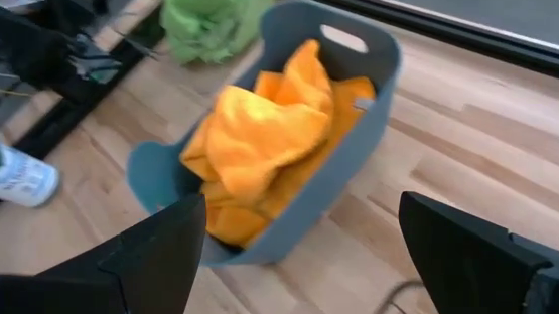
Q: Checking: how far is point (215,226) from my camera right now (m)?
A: 0.363 m
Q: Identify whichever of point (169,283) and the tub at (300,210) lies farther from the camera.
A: the tub at (300,210)
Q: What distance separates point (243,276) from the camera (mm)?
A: 374 mm
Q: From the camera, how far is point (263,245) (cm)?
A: 27.5 cm
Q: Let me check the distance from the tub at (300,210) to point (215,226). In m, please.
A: 0.118 m
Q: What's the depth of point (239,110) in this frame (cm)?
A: 34.0 cm
